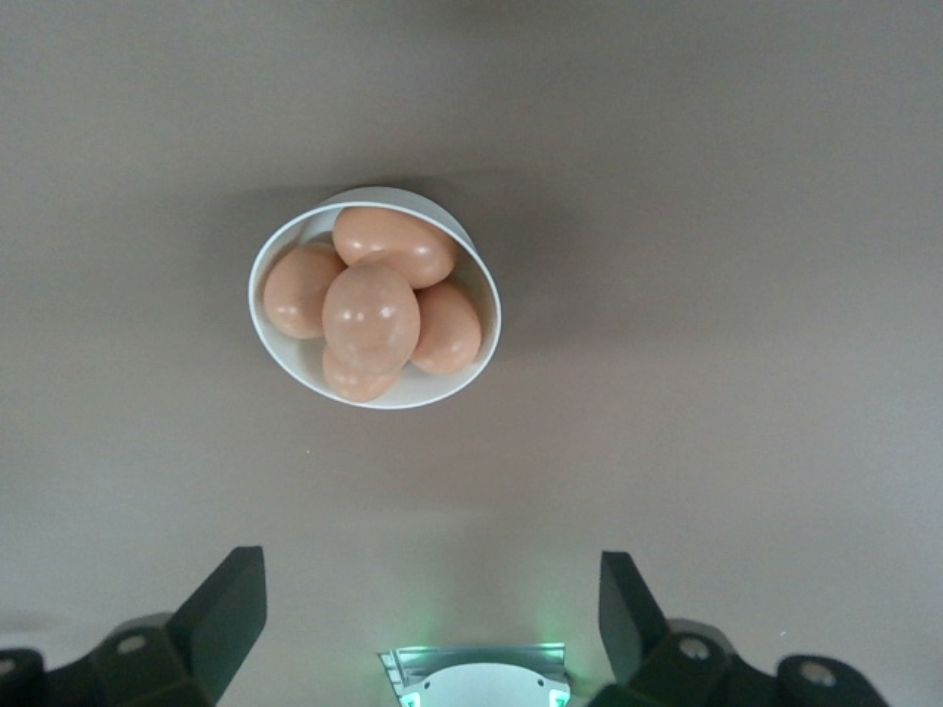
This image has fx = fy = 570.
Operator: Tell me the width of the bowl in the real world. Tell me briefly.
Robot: 0.116 m wide.
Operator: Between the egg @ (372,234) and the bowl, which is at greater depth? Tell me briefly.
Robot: The bowl.
